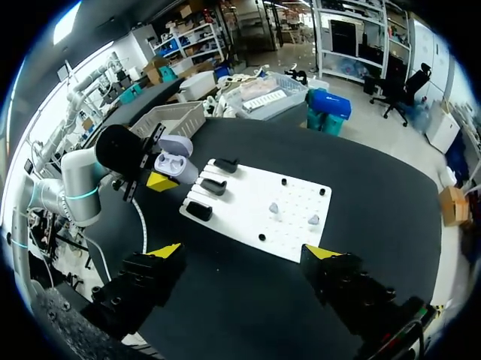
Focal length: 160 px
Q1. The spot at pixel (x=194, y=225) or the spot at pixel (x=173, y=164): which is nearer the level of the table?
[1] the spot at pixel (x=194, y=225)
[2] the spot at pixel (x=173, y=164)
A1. 1

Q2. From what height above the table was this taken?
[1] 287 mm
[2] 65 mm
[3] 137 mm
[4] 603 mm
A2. 1

